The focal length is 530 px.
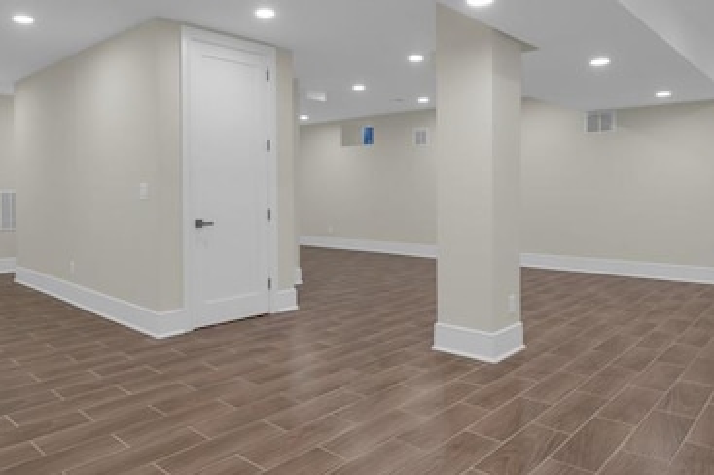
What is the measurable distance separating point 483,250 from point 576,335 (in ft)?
4.88

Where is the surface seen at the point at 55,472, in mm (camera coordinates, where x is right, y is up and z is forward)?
(-1389, -1066, 2442)

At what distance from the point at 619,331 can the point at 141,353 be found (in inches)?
162

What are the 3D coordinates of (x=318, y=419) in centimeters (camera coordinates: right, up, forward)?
(-23, -100, 304)

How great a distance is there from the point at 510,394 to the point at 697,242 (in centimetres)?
543

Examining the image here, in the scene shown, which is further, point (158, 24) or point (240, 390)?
point (158, 24)

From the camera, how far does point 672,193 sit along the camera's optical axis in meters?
7.55

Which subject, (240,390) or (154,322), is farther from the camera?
(154,322)

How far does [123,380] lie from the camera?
357cm

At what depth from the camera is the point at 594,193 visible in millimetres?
8230

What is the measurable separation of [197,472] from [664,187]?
7.38 metres

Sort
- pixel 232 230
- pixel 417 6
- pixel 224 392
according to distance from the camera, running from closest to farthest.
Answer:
pixel 224 392, pixel 417 6, pixel 232 230

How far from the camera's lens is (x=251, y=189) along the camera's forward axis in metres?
5.15

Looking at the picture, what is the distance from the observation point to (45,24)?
443 cm

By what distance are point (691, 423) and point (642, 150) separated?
5620 mm

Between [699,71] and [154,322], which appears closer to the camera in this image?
[154,322]

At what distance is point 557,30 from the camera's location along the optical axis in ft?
12.9

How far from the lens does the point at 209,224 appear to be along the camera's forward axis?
4772 millimetres

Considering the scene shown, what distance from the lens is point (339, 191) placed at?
11552mm

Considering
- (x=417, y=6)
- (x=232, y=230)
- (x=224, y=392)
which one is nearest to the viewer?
(x=224, y=392)

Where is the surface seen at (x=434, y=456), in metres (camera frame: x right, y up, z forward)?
(0.36, -1.04, 2.67)

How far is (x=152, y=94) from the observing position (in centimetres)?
444

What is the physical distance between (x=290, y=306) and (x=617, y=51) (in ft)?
12.8
